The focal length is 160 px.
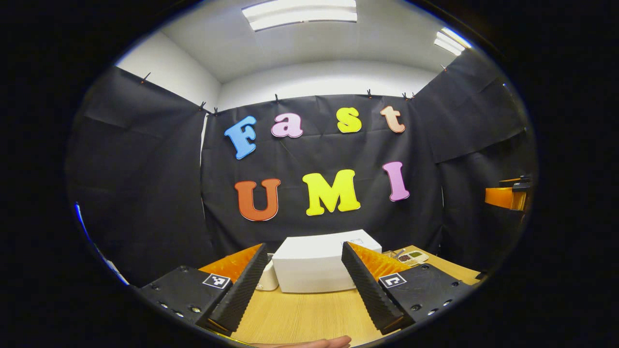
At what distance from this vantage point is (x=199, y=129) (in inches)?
34.60

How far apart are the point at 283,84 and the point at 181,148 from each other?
4.003 feet

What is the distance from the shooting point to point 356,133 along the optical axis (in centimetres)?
98.1

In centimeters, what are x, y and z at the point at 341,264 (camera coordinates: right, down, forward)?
(11.8, 33.8, 43.9)

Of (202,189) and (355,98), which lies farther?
(355,98)

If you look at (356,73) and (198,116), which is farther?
(356,73)

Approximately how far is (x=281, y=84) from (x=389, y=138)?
1.24 m

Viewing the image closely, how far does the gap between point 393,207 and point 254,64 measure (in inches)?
91.17

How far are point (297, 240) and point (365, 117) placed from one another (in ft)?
3.35

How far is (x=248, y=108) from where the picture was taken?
3.354 feet

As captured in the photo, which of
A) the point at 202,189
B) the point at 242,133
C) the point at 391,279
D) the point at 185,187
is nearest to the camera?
the point at 391,279

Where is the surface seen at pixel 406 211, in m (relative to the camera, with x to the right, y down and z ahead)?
(0.664, 0.259, 0.848)

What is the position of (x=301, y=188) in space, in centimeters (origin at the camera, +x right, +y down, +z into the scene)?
(-3.5, 8.0, 93.5)

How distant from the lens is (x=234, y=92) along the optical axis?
137.8 cm

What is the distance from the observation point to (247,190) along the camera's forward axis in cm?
91.3

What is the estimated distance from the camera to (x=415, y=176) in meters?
0.90

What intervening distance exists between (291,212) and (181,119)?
1048 mm

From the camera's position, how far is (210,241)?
0.77 metres

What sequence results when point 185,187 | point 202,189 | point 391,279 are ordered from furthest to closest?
point 202,189
point 185,187
point 391,279

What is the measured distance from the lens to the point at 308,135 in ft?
3.22

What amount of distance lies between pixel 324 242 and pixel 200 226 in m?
0.75

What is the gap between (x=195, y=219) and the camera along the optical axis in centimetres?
72.9

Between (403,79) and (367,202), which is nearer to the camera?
(367,202)
